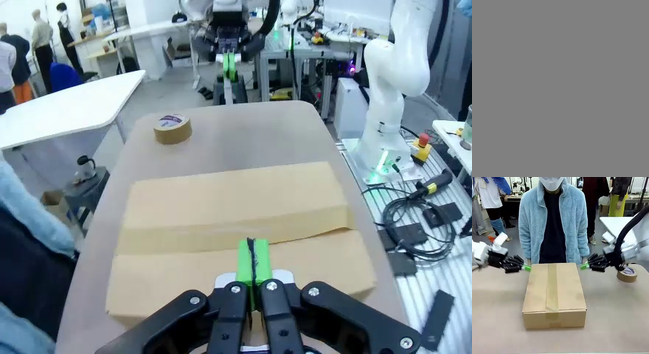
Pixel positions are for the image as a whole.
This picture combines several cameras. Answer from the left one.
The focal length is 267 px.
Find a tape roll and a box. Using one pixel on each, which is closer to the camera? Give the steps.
Tape roll: at (173, 129), depth: about 70.2 cm
Box: at (236, 222), depth: about 38.7 cm
Comparison: 38.7 < 70.2
Closer: box
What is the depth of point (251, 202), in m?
0.41
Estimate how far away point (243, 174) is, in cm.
46.4
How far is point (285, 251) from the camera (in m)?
0.34
